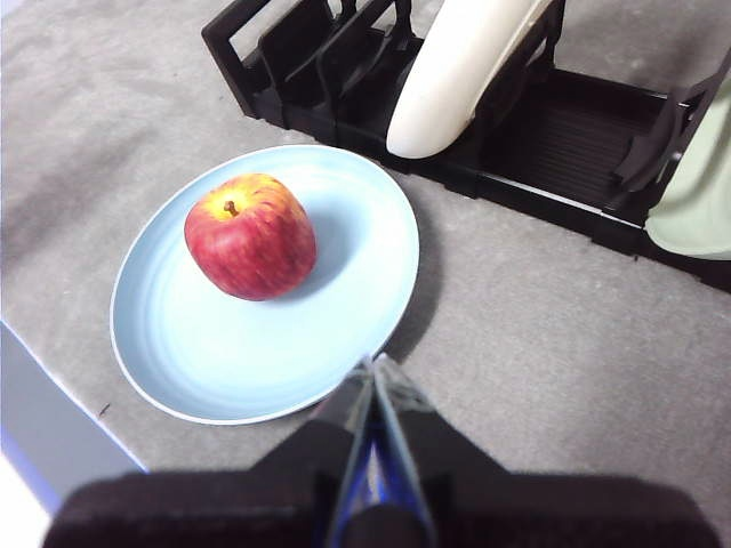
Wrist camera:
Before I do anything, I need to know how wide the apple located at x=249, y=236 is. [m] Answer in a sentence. Width-wise, the apple located at x=249, y=236 comes in at 0.067 m.
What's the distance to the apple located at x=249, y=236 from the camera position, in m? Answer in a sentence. The apple located at x=249, y=236 is at a depth of 0.275 m.
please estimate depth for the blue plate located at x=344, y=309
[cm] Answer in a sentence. Relative to the camera, the blue plate located at x=344, y=309 sits at a depth of 31.1 cm.
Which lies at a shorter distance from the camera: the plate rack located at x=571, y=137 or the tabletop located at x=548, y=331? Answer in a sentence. Comparing the plate rack located at x=571, y=137 and the tabletop located at x=548, y=331, the smaller distance from the camera belongs to the tabletop.
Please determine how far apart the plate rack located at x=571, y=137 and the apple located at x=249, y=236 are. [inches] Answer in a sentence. The distance of the plate rack located at x=571, y=137 from the apple located at x=249, y=236 is about 8.7 in.
